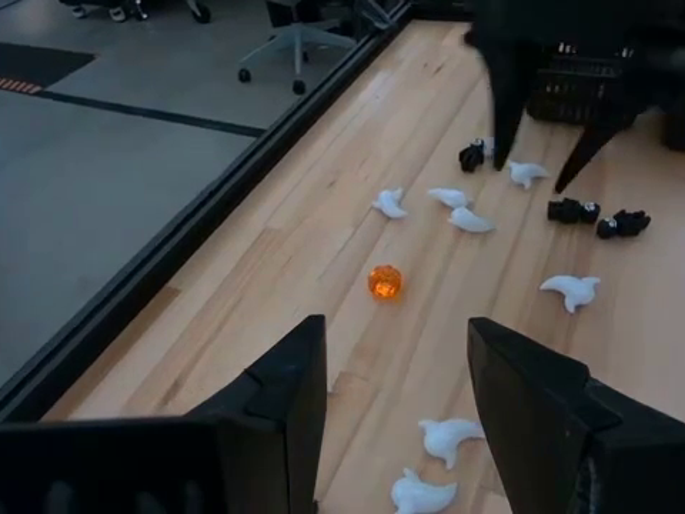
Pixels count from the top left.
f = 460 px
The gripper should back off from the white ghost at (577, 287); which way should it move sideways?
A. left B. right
A
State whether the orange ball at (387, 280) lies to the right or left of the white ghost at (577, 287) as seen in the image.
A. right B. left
B
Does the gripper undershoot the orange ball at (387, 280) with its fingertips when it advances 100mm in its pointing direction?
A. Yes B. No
A
